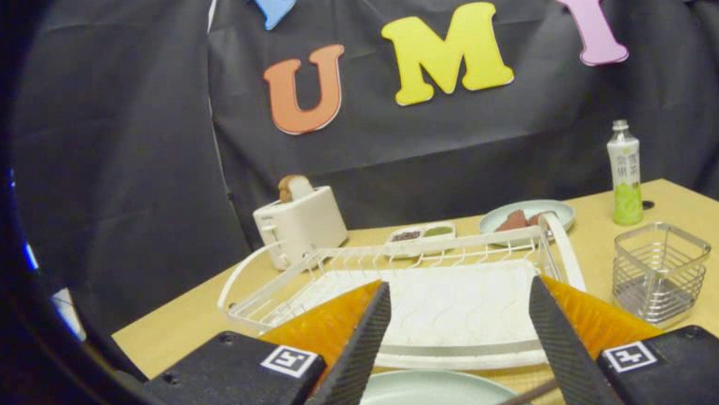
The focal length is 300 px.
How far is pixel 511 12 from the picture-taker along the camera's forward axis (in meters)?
0.630

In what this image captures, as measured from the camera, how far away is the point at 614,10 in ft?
1.519

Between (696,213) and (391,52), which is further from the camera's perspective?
(391,52)

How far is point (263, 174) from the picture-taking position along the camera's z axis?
3.426 ft

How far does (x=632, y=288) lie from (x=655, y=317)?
5.1 centimetres

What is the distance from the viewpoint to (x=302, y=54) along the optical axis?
0.897 metres

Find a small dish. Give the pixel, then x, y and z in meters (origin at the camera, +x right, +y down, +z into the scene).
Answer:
[422,233], at (0.146, 0.086, 0.698)

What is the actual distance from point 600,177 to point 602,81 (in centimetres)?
33.2

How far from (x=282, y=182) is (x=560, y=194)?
0.746 metres

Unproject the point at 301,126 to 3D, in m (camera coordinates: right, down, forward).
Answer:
(-0.203, -0.274, 0.958)

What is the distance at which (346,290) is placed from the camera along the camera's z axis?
1.619ft

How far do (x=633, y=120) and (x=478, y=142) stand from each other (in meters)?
0.488

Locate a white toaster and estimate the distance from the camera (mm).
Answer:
[301, 220], 629 mm

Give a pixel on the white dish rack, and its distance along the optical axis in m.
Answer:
[412,287], 0.441 m

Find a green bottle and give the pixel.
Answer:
[624, 176]

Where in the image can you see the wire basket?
(659, 271)

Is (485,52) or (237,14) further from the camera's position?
(237,14)

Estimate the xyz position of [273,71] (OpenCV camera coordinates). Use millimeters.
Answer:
(-341, -499, 945)

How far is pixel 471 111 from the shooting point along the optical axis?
76.1cm

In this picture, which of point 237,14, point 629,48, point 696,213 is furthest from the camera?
point 237,14

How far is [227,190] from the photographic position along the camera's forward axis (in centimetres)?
110.1

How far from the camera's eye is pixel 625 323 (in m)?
0.074
